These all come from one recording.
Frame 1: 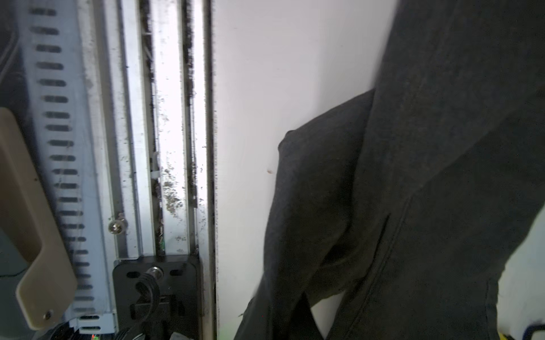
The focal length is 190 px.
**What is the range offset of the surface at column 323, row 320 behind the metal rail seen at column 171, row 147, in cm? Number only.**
4.8

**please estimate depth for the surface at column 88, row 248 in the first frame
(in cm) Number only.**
16.0

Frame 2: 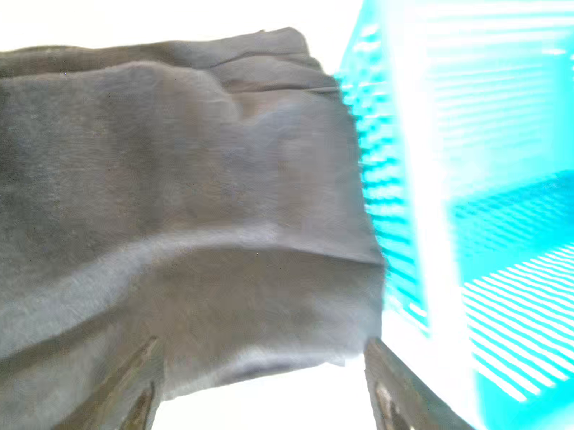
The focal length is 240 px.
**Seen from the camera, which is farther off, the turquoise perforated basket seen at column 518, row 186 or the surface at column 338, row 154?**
turquoise perforated basket seen at column 518, row 186

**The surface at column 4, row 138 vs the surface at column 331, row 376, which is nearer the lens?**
surface at column 4, row 138

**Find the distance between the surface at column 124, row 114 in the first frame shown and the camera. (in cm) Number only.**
14.9

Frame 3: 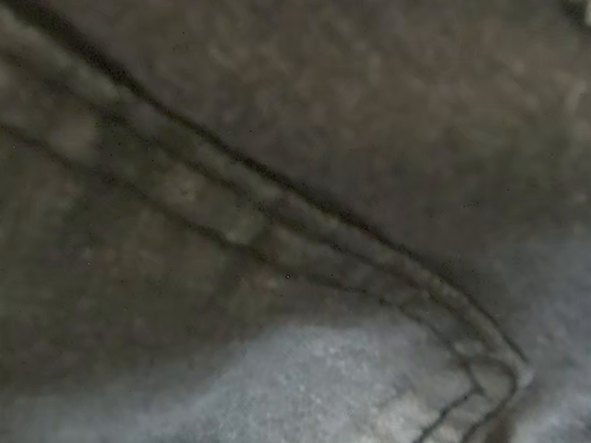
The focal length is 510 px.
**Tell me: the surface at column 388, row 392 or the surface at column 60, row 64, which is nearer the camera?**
surface at column 60, row 64

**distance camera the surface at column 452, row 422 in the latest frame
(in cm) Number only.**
9.3

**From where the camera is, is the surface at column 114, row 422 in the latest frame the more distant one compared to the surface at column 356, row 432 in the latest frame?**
no

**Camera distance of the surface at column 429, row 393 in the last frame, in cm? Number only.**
8.9

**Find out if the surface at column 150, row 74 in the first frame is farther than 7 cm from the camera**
yes

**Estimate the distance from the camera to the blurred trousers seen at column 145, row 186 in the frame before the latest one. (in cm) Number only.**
13.0

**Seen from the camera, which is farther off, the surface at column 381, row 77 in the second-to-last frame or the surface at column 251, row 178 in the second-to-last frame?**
surface at column 251, row 178 in the second-to-last frame

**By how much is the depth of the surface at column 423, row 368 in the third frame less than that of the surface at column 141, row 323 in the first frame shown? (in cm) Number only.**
9.1

